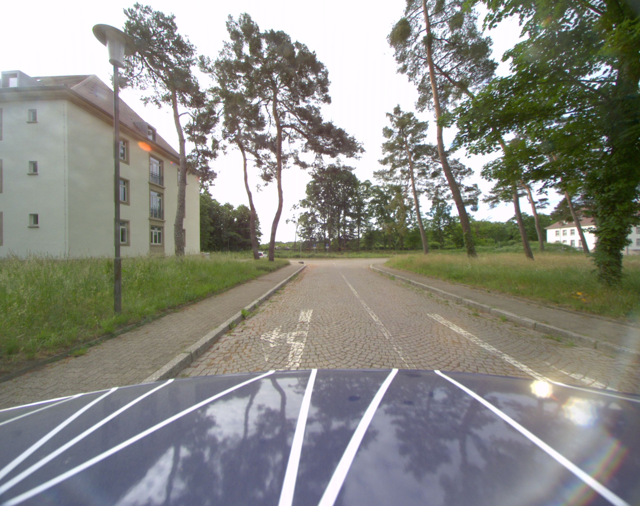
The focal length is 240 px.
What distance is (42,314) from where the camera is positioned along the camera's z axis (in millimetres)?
3931

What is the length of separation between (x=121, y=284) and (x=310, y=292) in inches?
240

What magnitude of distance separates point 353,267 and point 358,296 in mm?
14748

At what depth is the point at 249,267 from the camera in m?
13.2

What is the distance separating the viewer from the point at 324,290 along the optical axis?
1000 cm

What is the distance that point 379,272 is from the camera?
1755cm

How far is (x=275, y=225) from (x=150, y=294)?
630 inches

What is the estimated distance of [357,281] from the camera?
1327cm

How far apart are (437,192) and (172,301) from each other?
38385 mm

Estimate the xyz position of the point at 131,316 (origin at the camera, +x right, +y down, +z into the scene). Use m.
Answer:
(-3.75, 1.25, 4.71)

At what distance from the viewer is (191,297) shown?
686cm

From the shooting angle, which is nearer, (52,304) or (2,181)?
(52,304)

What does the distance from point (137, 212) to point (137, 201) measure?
3.26ft

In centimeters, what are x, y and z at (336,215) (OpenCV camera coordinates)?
(535, -1169, 7550)

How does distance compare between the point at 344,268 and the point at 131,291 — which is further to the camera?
the point at 344,268

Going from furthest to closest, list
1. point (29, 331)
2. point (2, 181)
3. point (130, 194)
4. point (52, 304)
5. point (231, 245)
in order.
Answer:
point (231, 245)
point (130, 194)
point (2, 181)
point (52, 304)
point (29, 331)

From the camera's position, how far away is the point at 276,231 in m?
21.8

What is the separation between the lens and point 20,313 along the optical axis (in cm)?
348

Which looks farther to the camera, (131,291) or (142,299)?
(142,299)

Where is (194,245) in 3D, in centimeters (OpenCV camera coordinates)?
(-1620, -101, 3072)

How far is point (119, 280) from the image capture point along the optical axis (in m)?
6.70

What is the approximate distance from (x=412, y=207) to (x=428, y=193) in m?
3.43

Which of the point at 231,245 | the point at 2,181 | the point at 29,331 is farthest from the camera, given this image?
the point at 231,245
